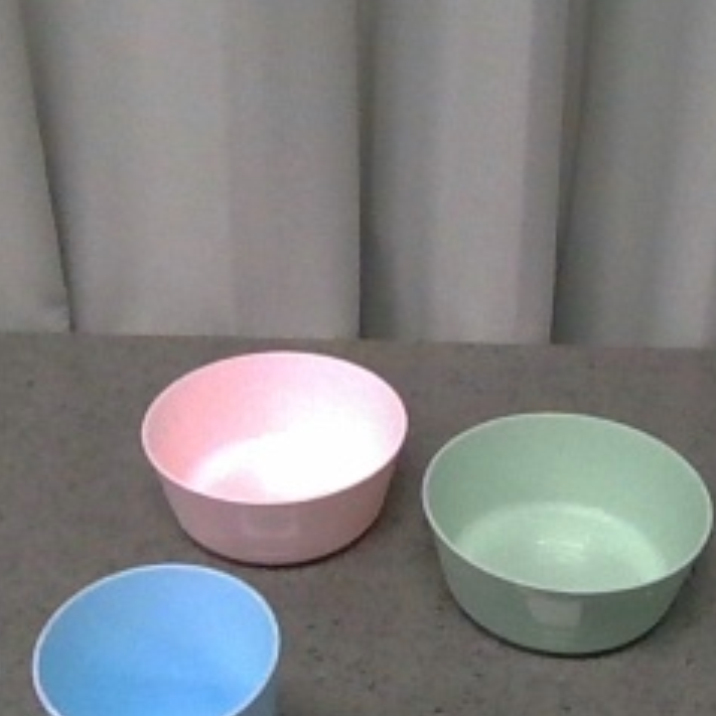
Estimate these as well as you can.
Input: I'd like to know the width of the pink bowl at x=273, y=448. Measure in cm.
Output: That'd be about 11 centimetres.
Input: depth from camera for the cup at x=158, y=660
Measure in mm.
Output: Its depth is about 416 millimetres.
